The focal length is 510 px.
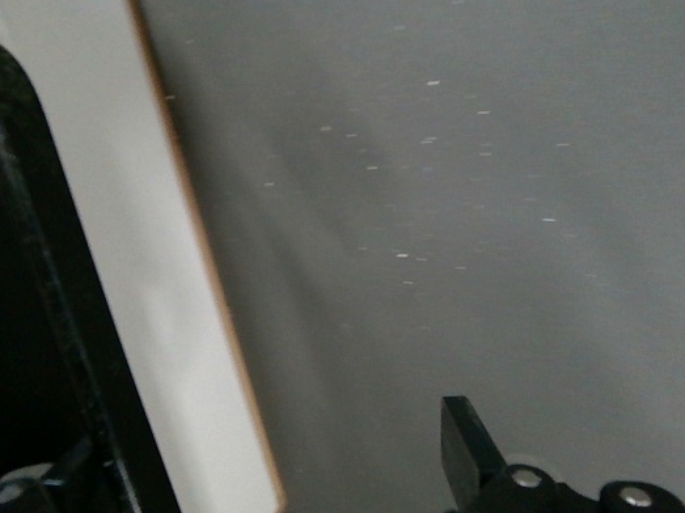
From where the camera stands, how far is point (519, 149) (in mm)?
223

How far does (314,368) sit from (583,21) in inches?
8.26

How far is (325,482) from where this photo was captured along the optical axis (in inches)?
12.10

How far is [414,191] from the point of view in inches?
9.49

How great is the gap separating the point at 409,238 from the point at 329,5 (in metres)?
0.114

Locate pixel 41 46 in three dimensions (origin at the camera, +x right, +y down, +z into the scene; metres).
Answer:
(-0.112, -0.078, 0.182)

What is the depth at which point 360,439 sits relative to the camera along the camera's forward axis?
291mm

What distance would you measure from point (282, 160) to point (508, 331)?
14.0cm

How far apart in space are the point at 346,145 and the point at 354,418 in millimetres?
151

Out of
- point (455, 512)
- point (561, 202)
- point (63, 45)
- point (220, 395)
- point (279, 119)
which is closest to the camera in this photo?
point (455, 512)

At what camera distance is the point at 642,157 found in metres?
0.211

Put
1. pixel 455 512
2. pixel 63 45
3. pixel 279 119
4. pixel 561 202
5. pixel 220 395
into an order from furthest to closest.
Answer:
pixel 220 395, pixel 279 119, pixel 561 202, pixel 63 45, pixel 455 512

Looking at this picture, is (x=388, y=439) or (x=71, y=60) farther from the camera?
(x=388, y=439)

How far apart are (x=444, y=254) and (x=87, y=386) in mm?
172

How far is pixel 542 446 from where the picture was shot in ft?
0.863

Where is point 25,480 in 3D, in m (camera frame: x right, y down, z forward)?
(-0.067, 0.047, 0.106)

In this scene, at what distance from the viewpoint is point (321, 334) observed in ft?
0.910

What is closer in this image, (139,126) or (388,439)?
(139,126)

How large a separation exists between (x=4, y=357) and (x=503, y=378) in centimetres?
21.5

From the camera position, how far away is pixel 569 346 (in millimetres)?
244

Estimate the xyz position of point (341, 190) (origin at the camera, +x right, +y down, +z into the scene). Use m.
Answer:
(-0.001, -0.033, 0.250)

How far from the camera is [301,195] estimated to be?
0.256 metres

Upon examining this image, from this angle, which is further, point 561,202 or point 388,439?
point 388,439
